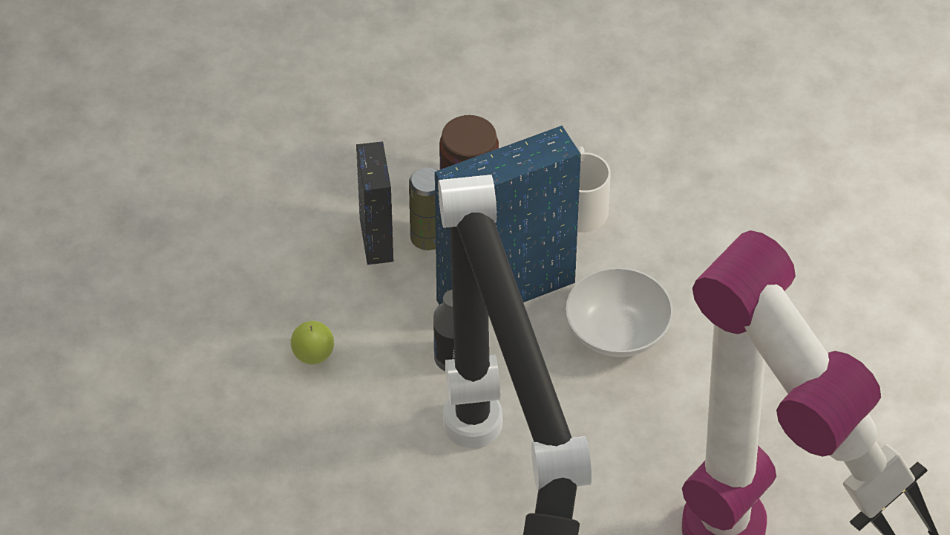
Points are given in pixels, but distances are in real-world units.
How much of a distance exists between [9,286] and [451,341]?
0.668 meters

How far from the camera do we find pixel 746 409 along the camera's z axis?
12.131ft

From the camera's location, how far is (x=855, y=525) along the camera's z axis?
3.588 meters

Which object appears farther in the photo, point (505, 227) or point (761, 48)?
point (761, 48)

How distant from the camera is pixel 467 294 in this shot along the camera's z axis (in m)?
3.849

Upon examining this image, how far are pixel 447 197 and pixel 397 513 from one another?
49.6 centimetres

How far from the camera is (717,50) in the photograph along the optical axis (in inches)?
177.85

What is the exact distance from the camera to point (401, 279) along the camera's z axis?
4.234m

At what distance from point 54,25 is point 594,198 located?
0.933 metres

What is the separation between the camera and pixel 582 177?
4.304 meters

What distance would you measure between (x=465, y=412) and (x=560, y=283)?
0.993ft

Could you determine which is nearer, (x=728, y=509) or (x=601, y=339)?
(x=728, y=509)

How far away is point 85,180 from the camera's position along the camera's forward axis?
435.1cm

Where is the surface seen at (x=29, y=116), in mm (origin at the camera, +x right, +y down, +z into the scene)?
(-681, -231, 4431)

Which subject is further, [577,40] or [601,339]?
[577,40]

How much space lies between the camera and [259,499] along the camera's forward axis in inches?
157.23

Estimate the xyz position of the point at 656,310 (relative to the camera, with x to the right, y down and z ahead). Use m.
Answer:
(0.261, 0.062, 4.173)
